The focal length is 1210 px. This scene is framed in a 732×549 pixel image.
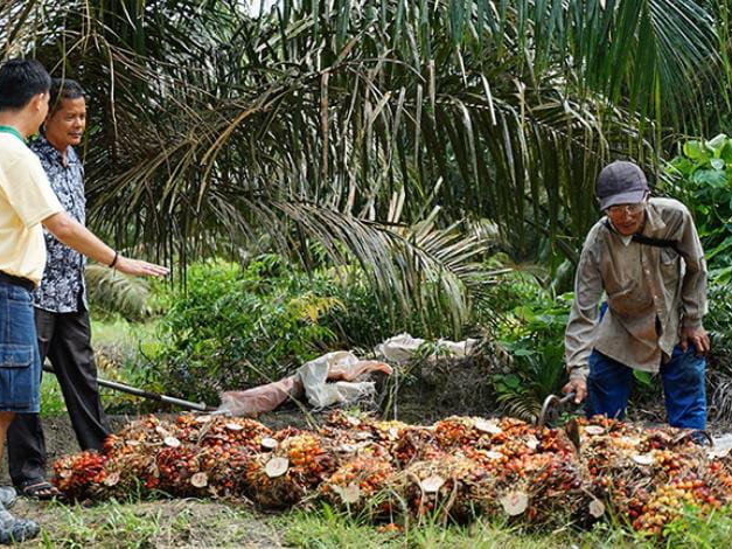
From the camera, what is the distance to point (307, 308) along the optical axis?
24.7ft

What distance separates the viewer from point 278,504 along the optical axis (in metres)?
3.98

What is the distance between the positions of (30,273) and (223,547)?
1033mm

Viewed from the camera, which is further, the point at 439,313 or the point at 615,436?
the point at 439,313

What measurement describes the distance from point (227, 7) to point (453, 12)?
2.52 m

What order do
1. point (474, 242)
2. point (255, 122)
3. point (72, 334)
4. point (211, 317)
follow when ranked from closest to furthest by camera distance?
point (72, 334) < point (255, 122) < point (474, 242) < point (211, 317)

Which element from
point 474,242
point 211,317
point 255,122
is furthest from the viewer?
point 211,317

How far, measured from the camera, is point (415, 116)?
537 cm

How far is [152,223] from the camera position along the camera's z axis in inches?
214

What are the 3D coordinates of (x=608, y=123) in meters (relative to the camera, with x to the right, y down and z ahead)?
(1.09, -0.68, 5.52)

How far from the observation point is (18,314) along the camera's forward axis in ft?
12.1

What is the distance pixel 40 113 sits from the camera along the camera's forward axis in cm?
384

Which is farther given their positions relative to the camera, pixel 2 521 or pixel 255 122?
pixel 255 122

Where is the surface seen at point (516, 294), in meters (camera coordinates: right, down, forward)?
(0.98, 0.13, 7.96)

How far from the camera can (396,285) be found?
533 centimetres

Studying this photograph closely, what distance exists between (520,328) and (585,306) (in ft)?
6.17

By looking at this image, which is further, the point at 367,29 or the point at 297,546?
the point at 367,29

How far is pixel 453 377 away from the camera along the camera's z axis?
688 cm

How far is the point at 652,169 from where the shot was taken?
5863 mm

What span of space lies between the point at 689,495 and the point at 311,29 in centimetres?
320

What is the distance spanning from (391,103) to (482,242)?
6.50 feet

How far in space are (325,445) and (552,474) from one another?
82 cm

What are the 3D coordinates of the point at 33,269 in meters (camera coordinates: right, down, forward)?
(-1.04, -0.02, 3.73)
